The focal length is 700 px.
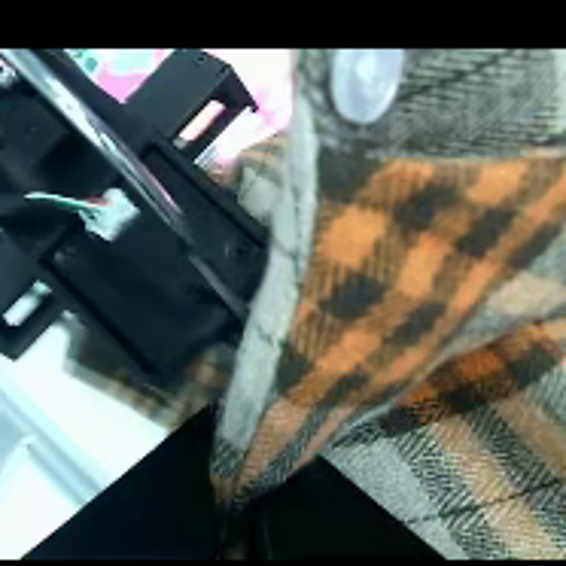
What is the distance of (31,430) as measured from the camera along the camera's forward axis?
56.5cm

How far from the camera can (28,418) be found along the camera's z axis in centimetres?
56.7

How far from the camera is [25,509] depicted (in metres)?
0.564

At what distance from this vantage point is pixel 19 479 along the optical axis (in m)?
0.567

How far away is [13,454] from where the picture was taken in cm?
57.1

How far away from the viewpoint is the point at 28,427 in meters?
0.566

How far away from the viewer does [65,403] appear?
21.94 inches

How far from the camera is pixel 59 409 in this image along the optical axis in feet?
1.833

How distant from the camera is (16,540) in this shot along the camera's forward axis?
56.5 centimetres
